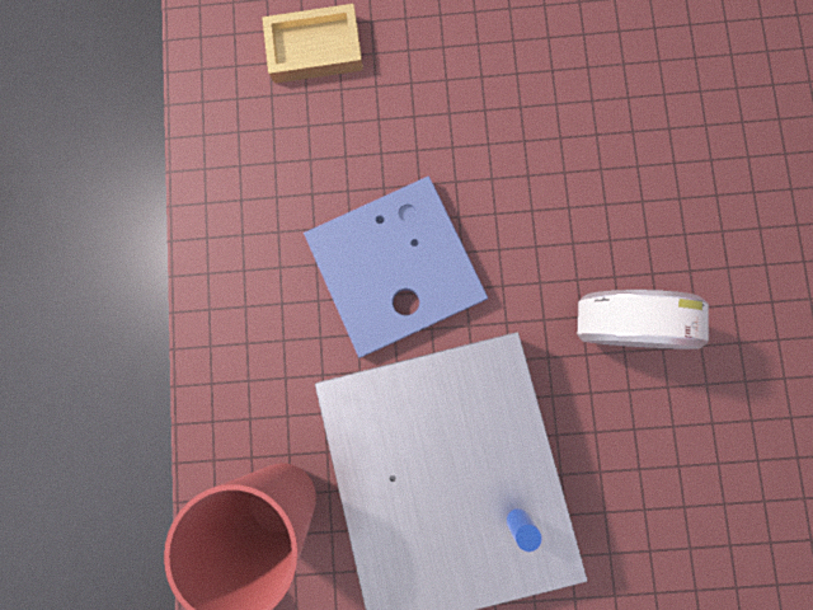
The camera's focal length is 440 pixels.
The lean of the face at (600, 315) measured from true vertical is 28 degrees.
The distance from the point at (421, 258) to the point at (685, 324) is 19.5 cm.
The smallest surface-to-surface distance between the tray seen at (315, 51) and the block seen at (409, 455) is 26.2 cm.
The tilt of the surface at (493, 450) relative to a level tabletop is 0 degrees.
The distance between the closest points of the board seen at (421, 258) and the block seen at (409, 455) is 1.1 cm.
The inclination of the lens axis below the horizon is 84 degrees.
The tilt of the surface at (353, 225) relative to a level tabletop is 0 degrees.
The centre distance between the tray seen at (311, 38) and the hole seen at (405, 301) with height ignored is 24.8 cm.
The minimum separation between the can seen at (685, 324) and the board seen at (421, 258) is 7.0 cm.
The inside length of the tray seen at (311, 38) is 6.8 cm.
